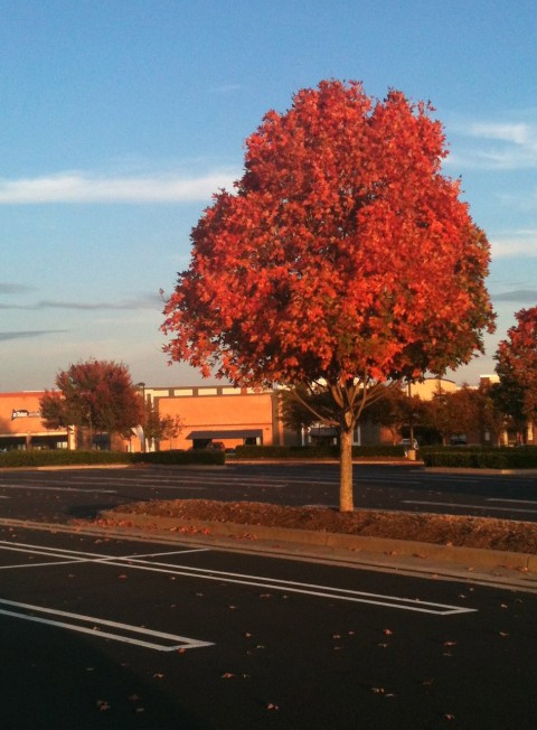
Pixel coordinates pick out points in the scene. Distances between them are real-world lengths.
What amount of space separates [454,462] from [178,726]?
145 feet

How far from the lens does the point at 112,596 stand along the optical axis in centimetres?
1347

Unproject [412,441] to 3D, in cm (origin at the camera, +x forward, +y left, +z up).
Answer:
(7479, -971, -517)

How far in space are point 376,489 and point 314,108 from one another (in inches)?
735

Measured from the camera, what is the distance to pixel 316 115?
1851 centimetres

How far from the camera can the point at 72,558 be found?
17.8 metres

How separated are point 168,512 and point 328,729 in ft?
50.9

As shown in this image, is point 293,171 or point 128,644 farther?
point 293,171

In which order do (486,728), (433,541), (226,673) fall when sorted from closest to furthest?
1. (486,728)
2. (226,673)
3. (433,541)

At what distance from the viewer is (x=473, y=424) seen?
2845 inches

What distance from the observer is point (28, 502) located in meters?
32.7

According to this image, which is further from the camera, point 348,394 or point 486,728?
point 348,394

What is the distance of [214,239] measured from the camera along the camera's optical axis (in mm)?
18948

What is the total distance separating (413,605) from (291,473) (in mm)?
38310

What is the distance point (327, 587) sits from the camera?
45.9 feet

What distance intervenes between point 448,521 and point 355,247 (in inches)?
185

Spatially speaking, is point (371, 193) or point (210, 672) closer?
point (210, 672)

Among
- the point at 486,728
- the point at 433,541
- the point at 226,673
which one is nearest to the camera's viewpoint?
the point at 486,728

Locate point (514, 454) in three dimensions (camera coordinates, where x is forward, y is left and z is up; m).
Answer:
(50.50, -11.21, -4.06)

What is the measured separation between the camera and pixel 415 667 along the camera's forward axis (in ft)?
30.1

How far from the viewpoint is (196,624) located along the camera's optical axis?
11457mm

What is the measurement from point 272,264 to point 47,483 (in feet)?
95.5

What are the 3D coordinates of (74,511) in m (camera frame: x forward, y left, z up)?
(28.70, 5.01, -3.77)
